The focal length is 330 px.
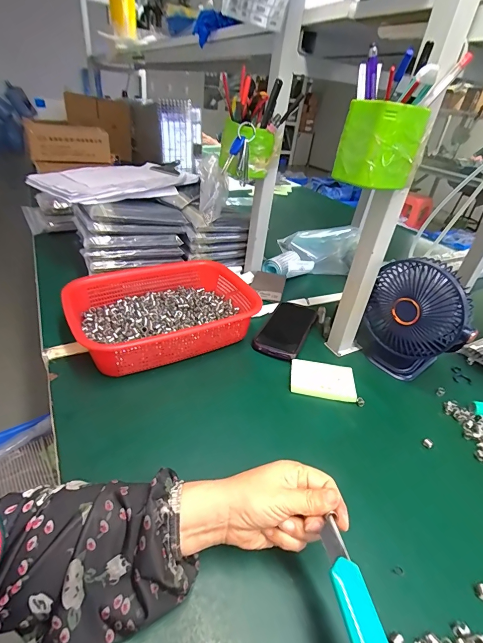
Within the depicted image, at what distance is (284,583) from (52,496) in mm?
215

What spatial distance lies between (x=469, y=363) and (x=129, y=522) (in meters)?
0.603

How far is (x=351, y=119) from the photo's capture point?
0.375 meters

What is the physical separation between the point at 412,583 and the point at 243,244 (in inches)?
25.23

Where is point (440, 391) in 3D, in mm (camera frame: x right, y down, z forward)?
(313, 110, 521)

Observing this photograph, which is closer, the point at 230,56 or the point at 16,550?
the point at 16,550

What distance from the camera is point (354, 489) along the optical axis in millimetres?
376

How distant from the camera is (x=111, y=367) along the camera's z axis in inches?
17.86

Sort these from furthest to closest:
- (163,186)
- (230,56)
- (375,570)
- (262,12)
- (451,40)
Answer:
(230,56) → (163,186) → (262,12) → (451,40) → (375,570)

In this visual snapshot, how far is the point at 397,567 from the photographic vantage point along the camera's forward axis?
0.312 metres

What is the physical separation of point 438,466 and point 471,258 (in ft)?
1.463

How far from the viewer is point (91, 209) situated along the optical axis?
0.605 m

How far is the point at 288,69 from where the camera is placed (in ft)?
1.867

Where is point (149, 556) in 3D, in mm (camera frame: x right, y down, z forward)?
(-68, 175, 246)

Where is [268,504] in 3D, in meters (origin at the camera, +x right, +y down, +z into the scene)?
(0.022, 0.148, 0.267)

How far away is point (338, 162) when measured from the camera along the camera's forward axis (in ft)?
1.310

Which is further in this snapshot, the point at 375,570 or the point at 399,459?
the point at 399,459

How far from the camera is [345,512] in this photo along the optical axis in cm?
26.2

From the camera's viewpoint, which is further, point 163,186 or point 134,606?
point 163,186

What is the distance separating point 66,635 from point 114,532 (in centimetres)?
6.5

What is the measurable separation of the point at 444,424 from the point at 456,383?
4.37 inches

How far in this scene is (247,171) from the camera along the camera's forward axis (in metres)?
0.591

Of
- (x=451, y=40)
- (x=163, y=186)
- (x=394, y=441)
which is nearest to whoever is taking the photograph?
(x=451, y=40)
